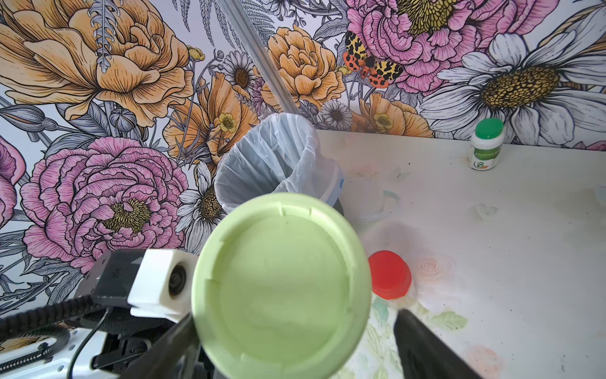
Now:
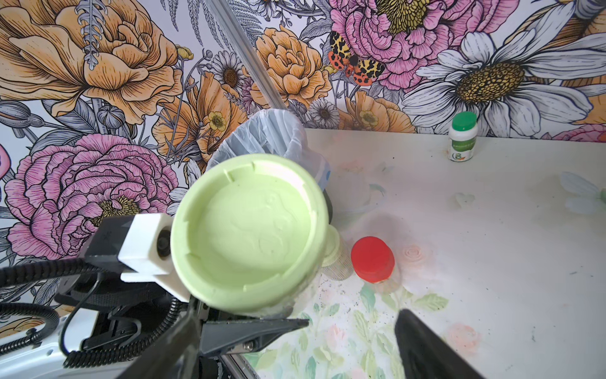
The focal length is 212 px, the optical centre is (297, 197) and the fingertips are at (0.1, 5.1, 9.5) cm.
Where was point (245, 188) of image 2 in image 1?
[272, 229]
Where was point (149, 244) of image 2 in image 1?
[161, 286]
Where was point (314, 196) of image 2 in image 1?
[353, 248]
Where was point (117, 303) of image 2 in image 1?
[127, 330]
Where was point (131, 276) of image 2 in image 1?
[141, 313]
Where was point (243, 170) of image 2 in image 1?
[271, 211]
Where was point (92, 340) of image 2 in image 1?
[102, 358]
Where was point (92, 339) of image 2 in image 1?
[102, 357]
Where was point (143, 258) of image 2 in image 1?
[154, 303]
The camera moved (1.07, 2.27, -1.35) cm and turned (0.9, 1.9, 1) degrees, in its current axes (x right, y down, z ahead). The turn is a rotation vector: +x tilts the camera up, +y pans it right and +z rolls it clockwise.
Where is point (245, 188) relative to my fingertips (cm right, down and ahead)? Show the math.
Match in image 1: (272, 229)
Lens distortion: small
Corrected for the turn = (272, 229) rotated by (-0.9, -1.9, -1) degrees = (265, 233)
Disparity in y = 233 - 188 = 45 px
Pixels from centre = 233 - 197 = 36 px
Depth = (focal length · move down - pixels from centre · move ahead) / disparity = (212 · 2.27 - 36 · (-1.35)) / 45 = (481.24 - (-48.6)) / 45 = 529.84 / 45 = 11.8 cm
Right of the camera = (x - centre x) · depth / focal length = (245 - 297) · 11.8 / 212 = -2.9 cm
Down from the camera = (y - centre y) · depth / focal length = (188 - 197) · 11.8 / 212 = -0.5 cm
Offset = (right, down, depth) - fingertips = (-2.9, -0.5, 11.8) - (0.1, 5.1, 9.5) = (-3.0, -5.6, 2.3) cm
Would the fingertips close on that exact spot? no
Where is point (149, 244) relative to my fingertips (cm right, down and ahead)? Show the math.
Match in image 1: (161, 286)
Lens distortion: small
Corrected for the turn = (161, 286) rotated by (-0.9, -1.9, -1) degrees = (152, 294)
Disparity in y = 294 - 244 = 50 px
Pixels from centre = 294 - 197 = 97 px
Depth = (focal length · move down - pixels from centre · move ahead) / disparity = (212 · 2.27 - 97 · (-1.35)) / 50 = (481.24 - (-130.95)) / 50 = 612.19 / 50 = 12.2 cm
Right of the camera ≈ -8.5 cm
Down from the camera ≈ 2.5 cm
Offset = (right, down, depth) - fingertips = (-8.5, 2.5, 12.2) - (0.1, 5.1, 9.5) = (-8.6, -2.6, 2.7) cm
Would the fingertips close on that exact spot? no
